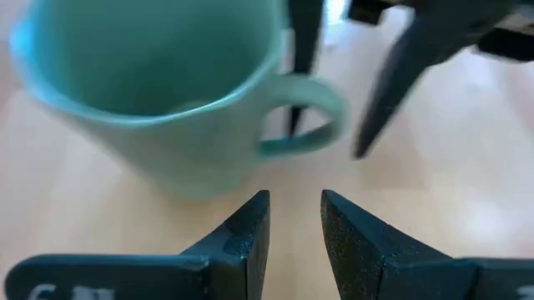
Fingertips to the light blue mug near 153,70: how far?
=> Something like 105 millimeters.
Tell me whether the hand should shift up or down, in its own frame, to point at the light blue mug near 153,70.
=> It's up in the gripper's frame.
